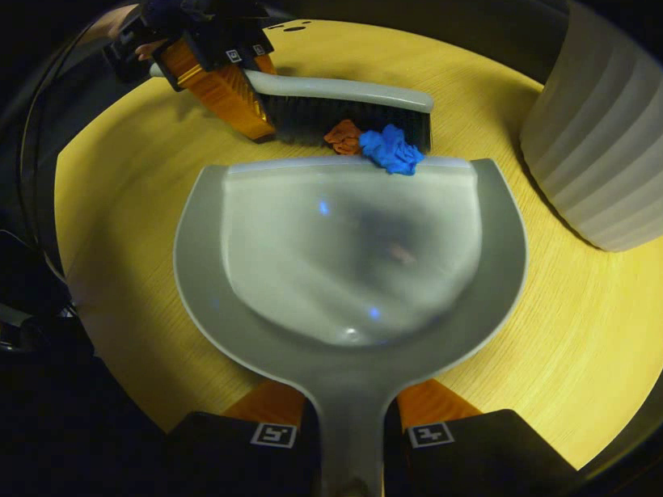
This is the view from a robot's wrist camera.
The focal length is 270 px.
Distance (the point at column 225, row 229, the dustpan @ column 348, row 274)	9.6 cm.
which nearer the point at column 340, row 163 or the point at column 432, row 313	The point at column 432, row 313.
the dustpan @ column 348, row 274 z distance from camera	16.3 cm.
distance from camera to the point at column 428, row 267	15.9 cm.
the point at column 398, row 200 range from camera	17.2 cm.
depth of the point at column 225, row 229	17.7 cm.
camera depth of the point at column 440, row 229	16.4 cm.
